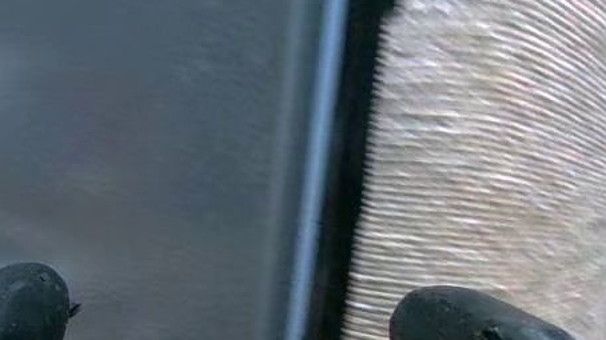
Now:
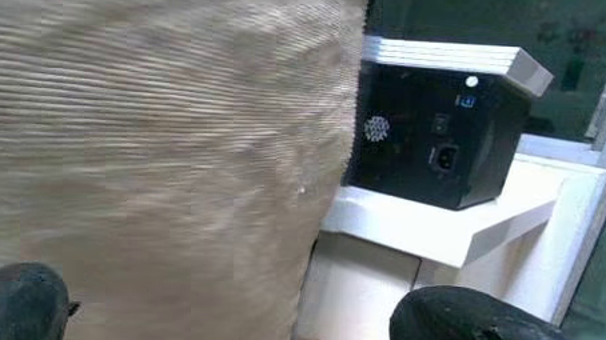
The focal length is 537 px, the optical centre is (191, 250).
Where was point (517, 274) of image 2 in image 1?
out of view
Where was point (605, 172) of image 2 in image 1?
out of view
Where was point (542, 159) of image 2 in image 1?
out of view
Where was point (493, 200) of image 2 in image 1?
out of view
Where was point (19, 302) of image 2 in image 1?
on the gripper
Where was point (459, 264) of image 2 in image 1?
out of view
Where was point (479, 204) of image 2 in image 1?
out of view
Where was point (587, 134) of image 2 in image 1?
out of view
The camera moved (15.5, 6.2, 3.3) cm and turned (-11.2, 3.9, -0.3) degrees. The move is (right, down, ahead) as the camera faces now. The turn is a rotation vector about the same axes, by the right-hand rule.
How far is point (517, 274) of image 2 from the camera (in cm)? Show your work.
Match in image 1: out of view, so can't triangulate
Estimated depth ≈ 89.0 cm
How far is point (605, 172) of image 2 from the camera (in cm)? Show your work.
Match in image 1: out of view, so can't triangulate
Estimated depth ≈ 81.6 cm
